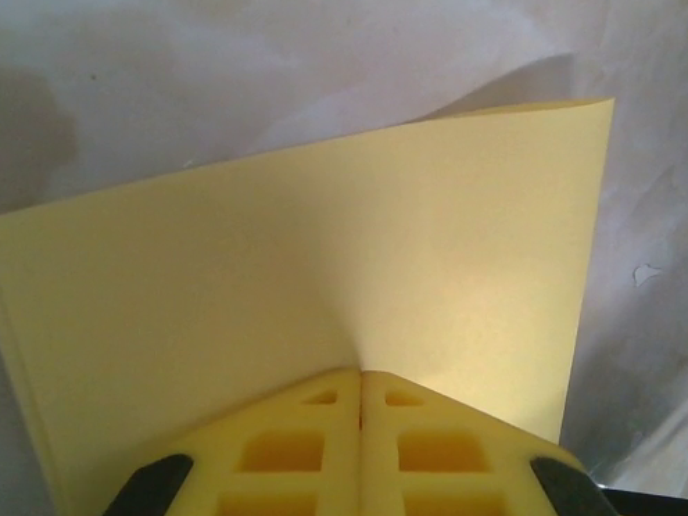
> aligned with the paper at (418, 251) within 10 mm?
[A] Yes [B] No
B
> What's the camera's distance to the paper at (418, 251)?
[A] 91 mm [B] 201 mm [C] 42 mm
A
